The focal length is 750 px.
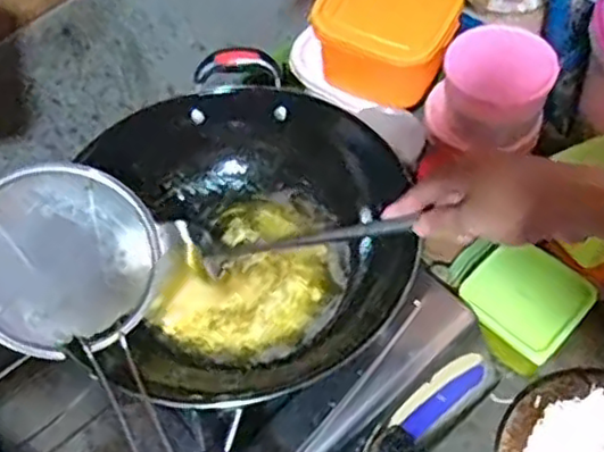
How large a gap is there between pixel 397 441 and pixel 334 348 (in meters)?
0.105

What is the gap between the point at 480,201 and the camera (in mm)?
494

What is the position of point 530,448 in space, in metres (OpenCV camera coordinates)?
(0.212, 0.206, 0.699)

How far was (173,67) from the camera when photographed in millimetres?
866

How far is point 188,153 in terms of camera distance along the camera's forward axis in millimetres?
719

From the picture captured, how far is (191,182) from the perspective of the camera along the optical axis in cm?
72.1

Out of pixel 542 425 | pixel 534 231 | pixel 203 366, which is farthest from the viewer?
pixel 542 425

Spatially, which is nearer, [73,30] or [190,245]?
[190,245]

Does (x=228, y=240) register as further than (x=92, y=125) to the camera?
No

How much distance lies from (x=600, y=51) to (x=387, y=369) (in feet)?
1.307

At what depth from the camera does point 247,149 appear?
720 mm

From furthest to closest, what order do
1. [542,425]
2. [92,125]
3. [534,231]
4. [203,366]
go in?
[92,125] > [542,425] > [203,366] > [534,231]

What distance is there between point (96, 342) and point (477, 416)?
397 millimetres

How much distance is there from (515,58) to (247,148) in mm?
298

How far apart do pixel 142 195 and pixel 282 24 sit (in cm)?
33.2

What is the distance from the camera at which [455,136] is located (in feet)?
2.684

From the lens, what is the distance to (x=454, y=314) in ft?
2.272

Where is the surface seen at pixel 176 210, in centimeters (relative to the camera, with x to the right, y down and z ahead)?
(-12.0, -1.5, 71.8)

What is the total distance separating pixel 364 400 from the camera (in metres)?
0.648

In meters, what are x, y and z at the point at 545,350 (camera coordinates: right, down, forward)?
(0.233, 0.119, 0.723)

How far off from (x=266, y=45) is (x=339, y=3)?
134 mm

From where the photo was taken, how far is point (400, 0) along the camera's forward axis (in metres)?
0.842

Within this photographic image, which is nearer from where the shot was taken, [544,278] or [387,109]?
[544,278]
